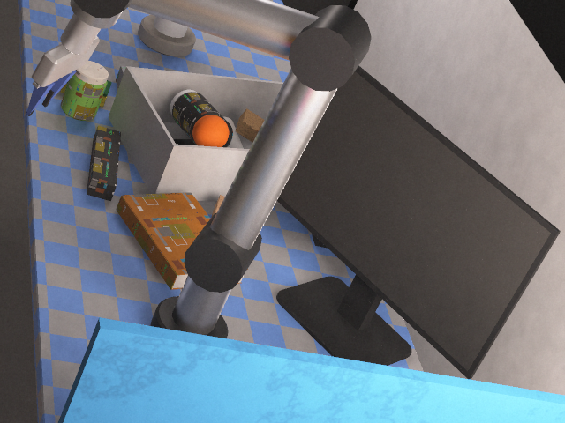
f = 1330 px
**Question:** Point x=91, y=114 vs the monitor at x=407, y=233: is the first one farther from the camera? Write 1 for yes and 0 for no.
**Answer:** 1

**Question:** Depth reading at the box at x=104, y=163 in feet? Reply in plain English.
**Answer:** About 7.9 ft from the camera.

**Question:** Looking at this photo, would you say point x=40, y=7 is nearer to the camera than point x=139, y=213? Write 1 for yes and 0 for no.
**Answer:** 0

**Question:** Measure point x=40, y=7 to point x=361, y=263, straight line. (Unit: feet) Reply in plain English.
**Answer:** The distance is about 3.4 ft.

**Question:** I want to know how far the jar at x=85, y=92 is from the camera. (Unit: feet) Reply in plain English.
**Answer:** The camera is 8.2 ft from the jar at x=85, y=92.

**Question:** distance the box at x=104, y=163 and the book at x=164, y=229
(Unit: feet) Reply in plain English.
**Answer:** It's about 0.6 ft.

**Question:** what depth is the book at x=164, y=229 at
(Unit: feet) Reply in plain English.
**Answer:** Roughly 7.6 ft from the viewpoint.

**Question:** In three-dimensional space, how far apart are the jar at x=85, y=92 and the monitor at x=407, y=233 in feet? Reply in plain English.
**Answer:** About 2.3 ft apart.

